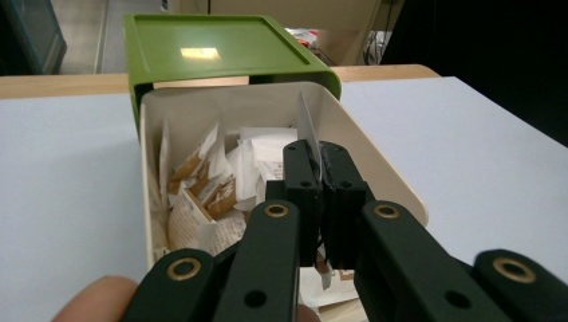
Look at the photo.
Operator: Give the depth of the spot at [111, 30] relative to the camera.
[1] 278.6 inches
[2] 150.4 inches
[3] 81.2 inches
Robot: [3]
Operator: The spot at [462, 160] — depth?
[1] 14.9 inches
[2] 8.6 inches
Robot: [1]
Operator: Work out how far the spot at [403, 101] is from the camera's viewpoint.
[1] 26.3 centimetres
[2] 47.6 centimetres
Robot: [2]
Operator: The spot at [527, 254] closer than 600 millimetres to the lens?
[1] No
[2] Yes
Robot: [2]
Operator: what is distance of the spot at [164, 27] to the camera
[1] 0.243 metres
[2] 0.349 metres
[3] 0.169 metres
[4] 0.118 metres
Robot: [1]
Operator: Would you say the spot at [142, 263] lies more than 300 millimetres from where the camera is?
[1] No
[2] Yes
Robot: [1]
